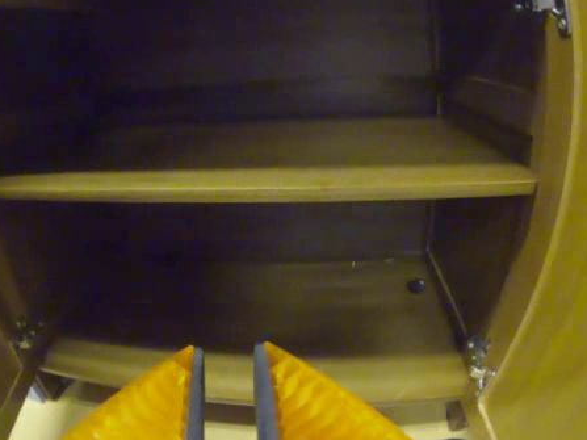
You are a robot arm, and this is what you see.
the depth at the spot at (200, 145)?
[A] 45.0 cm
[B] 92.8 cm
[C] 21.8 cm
A
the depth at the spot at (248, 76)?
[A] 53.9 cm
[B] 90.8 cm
A
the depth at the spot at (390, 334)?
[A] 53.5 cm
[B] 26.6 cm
A
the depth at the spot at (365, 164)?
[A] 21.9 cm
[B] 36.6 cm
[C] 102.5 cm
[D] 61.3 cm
B
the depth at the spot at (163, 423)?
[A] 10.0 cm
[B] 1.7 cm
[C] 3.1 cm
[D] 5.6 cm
A
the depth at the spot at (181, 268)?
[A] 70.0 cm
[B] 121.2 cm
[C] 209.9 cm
A
